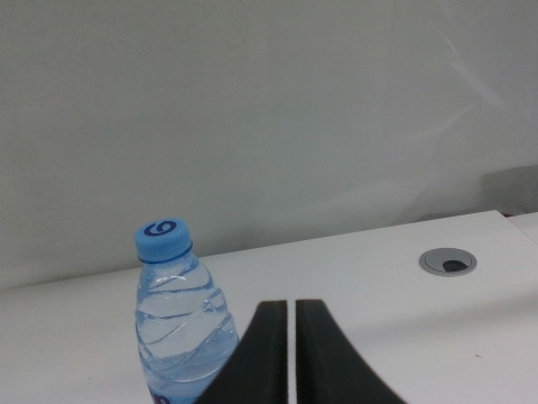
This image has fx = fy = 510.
Query: Would pulling the blue cap seen at (161,237) to the left bring it closer to the centre of the photo?
Result: No.
Query: Would you agree or disagree that, from the camera's view, the bottle seen at (187,337) is not on the gripper's left?
Result: Disagree.
Query: If the image were rotated by two quarter turns, would the blue cap seen at (161,237) sit on the left or right?
Result: Right.
Query: If the bottle seen at (187,337) were nudged toward the picture's centre line, which way would it travel, right or left?
Result: Right.
